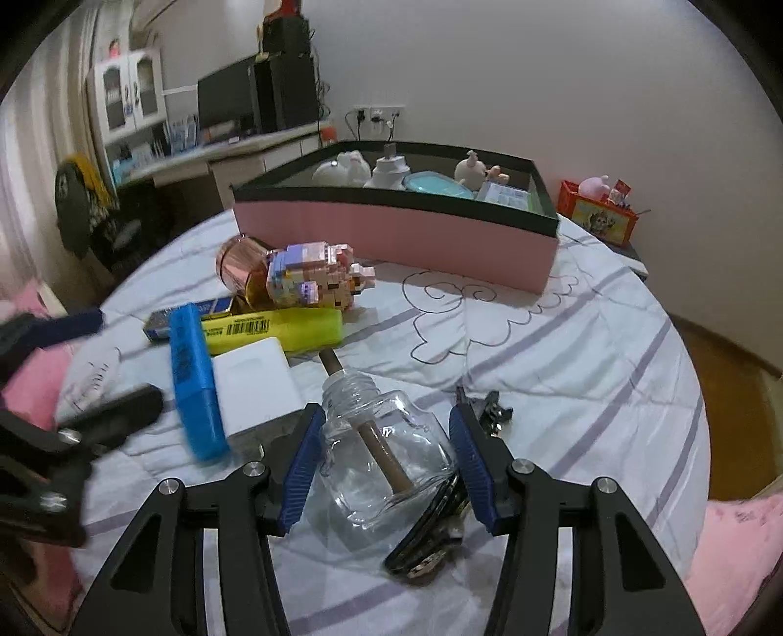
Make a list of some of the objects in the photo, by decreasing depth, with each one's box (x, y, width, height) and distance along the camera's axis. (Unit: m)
1. red toy box: [557, 181, 81, 65], 0.872 m
2. pink box: [234, 200, 324, 94], 0.188 m
3. copper cylinder: [216, 234, 56, 76], 0.171 m
4. yellow highlighter: [202, 308, 140, 48], 0.162 m
5. colorful block toy: [266, 242, 109, 69], 0.155 m
6. blue marker: [169, 303, 60, 158], 0.122 m
7. white square box: [212, 337, 93, 124], 0.120 m
8. copper cylinder: [319, 349, 95, 145], 0.100 m
9. black hair clip: [384, 386, 129, 194], 0.088 m

